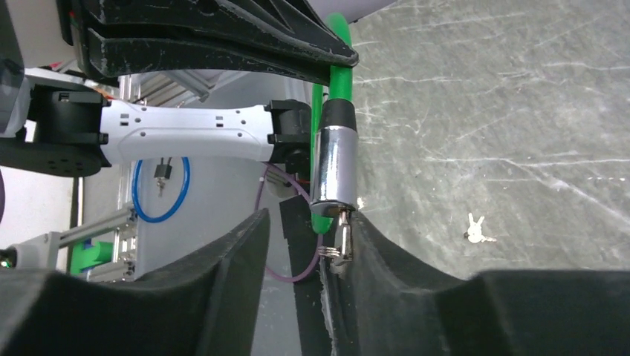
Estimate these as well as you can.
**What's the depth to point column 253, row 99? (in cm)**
The camera is 67.2 centimetres from point column 253, row 99.

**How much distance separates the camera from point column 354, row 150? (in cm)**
I'd say 16.4 centimetres.

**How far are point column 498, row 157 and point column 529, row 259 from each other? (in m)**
Just about 0.136 metres.

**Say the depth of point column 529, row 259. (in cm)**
It's roughly 38.9 centimetres from the lens.

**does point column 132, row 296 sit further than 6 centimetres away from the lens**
no

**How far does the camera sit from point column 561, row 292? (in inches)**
The camera is 1.3 inches from point column 561, row 292.

